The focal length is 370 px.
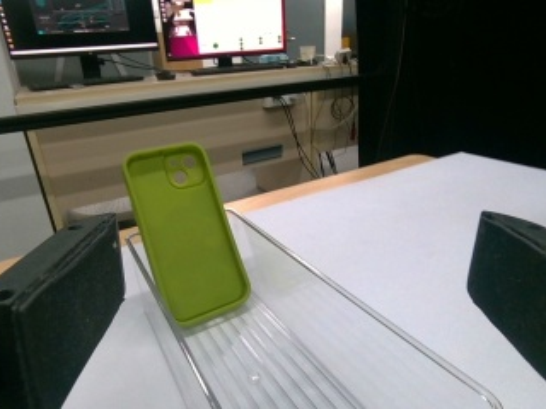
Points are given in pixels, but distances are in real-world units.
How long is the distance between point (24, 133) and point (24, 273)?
140.0 centimetres

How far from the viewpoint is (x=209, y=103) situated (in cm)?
117.5

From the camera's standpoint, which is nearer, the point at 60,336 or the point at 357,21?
the point at 60,336

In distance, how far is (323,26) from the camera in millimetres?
3798

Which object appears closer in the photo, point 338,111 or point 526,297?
point 526,297

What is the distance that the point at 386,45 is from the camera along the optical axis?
58.94 inches

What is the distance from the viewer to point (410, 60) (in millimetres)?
1496

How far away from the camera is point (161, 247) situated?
0.307m

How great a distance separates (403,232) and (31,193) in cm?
129.2

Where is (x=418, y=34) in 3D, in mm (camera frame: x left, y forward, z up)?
(-568, 1465, 664)

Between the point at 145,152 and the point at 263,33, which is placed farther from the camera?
the point at 263,33

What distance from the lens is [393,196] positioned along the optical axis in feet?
1.793

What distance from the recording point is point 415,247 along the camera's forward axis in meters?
0.409

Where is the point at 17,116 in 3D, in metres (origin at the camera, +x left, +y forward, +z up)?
(0.666, 0.928, 0.229)

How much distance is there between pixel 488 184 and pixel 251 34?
5.141ft

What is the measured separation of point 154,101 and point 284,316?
951mm

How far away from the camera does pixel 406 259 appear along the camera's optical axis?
1.272ft
